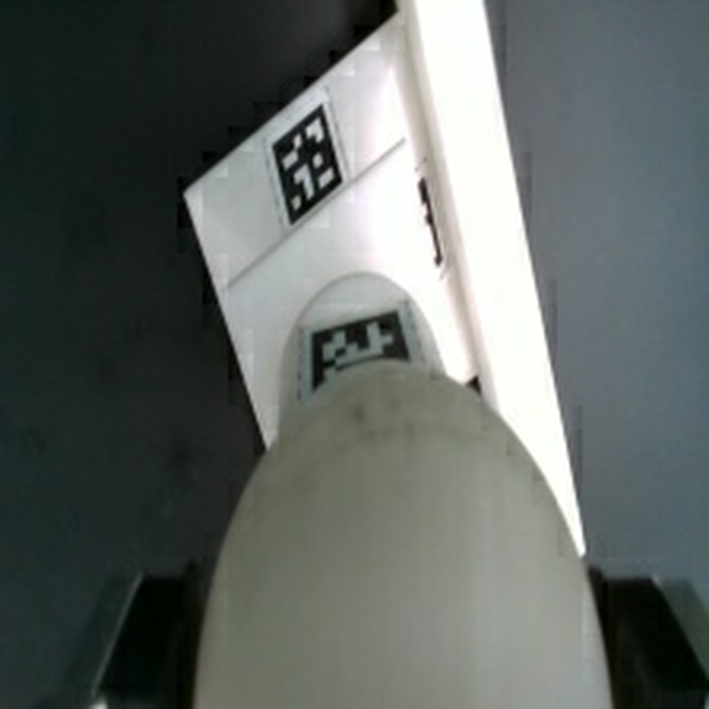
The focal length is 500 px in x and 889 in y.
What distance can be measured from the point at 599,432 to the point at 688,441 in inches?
1.74

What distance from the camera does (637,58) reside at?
199 millimetres

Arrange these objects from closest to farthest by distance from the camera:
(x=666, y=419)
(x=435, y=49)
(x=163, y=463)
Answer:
(x=435, y=49)
(x=163, y=463)
(x=666, y=419)

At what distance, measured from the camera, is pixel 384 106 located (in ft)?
0.600

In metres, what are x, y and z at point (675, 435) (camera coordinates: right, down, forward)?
(0.145, 0.022, 0.230)

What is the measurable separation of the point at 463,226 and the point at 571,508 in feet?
0.260

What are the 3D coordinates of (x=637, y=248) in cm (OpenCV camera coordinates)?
(11.8, -2.4, 21.3)

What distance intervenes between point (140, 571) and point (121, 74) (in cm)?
11.4

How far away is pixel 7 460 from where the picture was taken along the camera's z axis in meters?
0.200

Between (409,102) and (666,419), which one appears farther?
(666,419)

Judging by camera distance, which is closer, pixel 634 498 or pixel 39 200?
pixel 39 200

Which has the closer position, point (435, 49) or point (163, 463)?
point (435, 49)

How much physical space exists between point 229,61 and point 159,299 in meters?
0.058

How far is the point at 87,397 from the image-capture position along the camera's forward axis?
0.652ft

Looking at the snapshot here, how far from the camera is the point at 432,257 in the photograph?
19.0 centimetres

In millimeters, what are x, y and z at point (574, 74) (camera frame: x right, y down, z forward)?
(84, -61, 197)

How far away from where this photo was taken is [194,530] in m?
0.213

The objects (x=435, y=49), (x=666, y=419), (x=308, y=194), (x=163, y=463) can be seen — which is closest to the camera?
(x=435, y=49)

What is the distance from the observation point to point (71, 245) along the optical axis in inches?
7.42

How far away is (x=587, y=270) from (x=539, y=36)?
0.059 m

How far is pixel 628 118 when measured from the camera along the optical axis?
7.98 inches

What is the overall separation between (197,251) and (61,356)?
5.8cm

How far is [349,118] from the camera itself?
18.2 cm
